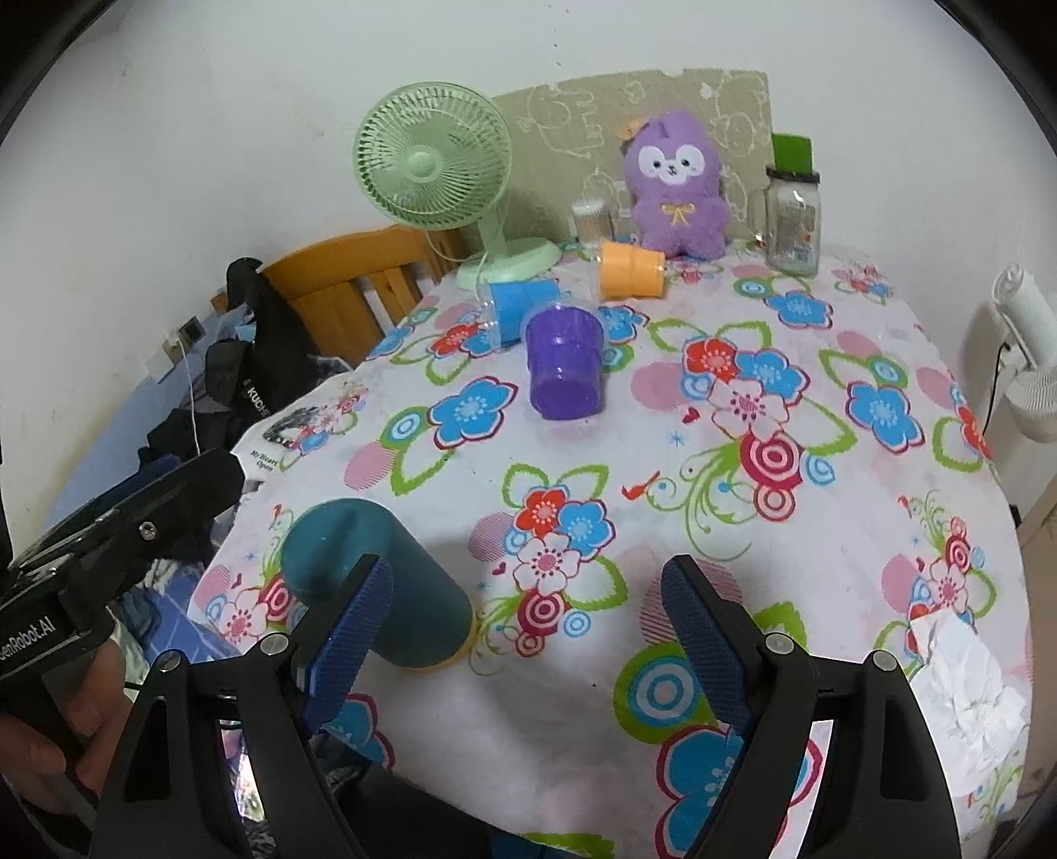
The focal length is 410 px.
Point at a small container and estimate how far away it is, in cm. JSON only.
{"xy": [504, 302], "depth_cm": 39.0}
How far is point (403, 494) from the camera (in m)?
0.323
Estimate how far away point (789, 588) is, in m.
0.188
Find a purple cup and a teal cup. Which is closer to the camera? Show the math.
Purple cup: at (563, 335), depth ≈ 30.6 cm
Teal cup: at (427, 628), depth ≈ 18.6 cm
Depths: 18.6 < 30.6
Closer: teal cup
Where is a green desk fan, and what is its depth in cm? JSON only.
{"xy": [431, 153], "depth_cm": 38.5}
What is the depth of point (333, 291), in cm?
85.1
